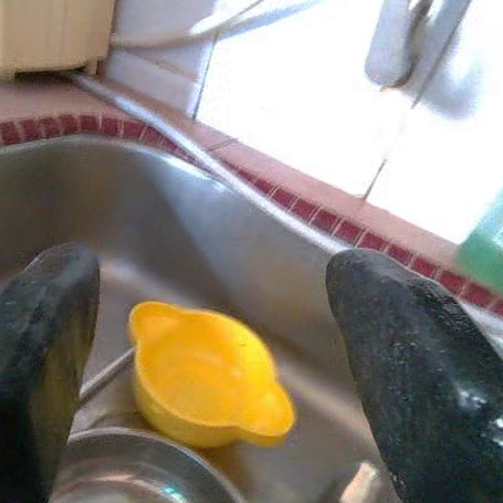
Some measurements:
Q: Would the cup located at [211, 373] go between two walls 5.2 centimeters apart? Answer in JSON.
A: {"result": false}
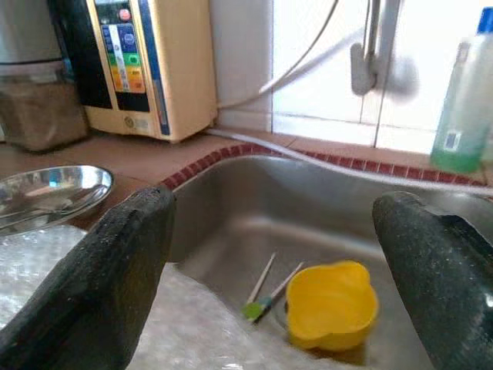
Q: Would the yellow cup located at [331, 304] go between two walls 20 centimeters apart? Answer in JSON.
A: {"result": true}
